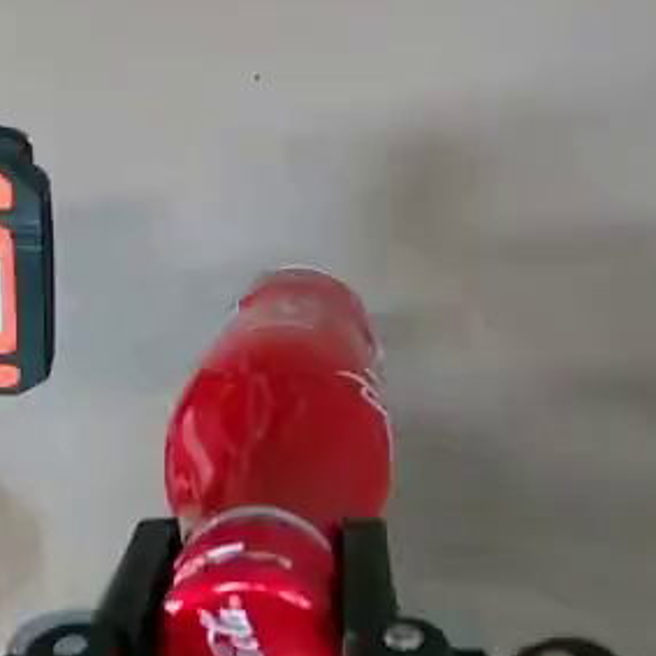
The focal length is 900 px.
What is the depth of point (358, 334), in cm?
22.3
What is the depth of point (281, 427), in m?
0.17
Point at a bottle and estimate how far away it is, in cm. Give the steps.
Pixel: (279, 425)
Edge pixels: (171, 502), (382, 508)
Size in the image = √((382 − 171)² + (508 − 502)²) = 211 px
True size ≈ 4.0 cm
Distance from the camera = focal length × true size ÷ size in the image = 900 × 4.0 ÷ 211 = 17.1 cm
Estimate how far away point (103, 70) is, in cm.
61.3
